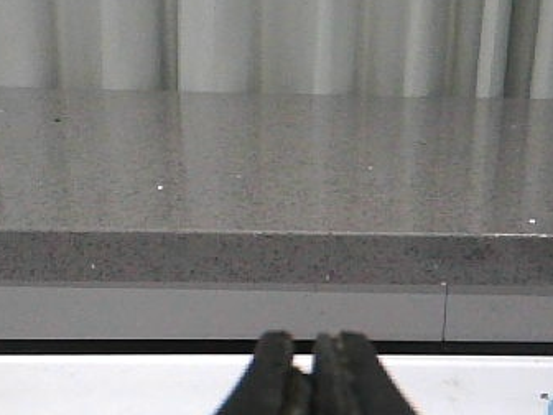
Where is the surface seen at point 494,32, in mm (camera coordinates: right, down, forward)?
(316, -254, 1154)

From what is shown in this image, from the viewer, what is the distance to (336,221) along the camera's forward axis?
1.979ft

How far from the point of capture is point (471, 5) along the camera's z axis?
1.17 m

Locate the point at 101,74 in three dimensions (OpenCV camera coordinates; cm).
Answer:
(-25.2, -19.1, 118.4)

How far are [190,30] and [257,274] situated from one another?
666 mm

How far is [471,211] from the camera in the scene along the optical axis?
0.63m

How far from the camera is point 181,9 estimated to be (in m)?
1.17

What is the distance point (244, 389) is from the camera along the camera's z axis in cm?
10.4

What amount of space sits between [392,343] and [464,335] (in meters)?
0.06

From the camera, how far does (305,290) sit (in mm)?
595

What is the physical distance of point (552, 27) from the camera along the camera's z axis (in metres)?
1.16

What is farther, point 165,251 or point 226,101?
point 226,101

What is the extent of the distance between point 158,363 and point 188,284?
6.0 cm

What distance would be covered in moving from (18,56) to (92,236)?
0.66m

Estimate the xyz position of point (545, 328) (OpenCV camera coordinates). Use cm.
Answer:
(20.4, 9.2, 60.2)

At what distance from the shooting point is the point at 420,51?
3.823ft

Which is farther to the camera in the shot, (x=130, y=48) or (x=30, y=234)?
(x=130, y=48)

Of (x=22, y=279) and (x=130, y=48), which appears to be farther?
(x=130, y=48)

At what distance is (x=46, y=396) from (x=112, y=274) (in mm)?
95

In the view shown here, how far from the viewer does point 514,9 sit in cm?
117.2

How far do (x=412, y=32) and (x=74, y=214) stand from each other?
2.288 ft
